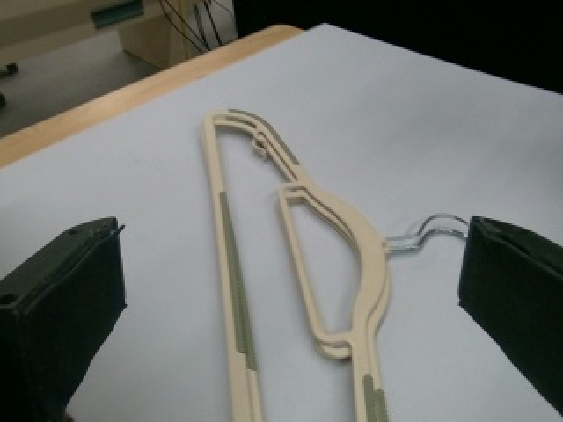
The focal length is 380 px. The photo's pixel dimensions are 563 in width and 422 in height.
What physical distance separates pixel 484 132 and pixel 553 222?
0.137 m

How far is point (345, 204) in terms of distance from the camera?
348 mm

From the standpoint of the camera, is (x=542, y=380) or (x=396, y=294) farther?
(x=396, y=294)

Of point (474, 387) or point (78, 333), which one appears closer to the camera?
point (78, 333)

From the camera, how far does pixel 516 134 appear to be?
0.441 meters

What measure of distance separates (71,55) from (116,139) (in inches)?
76.02

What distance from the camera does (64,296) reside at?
2.60 inches

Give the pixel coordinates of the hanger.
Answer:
(301, 264)

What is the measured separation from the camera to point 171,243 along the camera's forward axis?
317 mm

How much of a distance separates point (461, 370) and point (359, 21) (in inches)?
39.96

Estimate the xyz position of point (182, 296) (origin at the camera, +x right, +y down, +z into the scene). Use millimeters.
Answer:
(-75, 64, 282)

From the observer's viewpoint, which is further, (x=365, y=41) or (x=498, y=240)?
(x=365, y=41)

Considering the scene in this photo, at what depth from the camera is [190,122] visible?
1.468 ft

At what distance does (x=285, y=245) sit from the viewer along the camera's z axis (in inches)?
12.64

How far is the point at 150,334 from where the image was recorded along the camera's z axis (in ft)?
0.850

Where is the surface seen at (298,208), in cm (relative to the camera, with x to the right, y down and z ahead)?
(1.4, -0.2, 35.3)

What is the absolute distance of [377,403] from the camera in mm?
234

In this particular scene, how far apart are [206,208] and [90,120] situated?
249mm
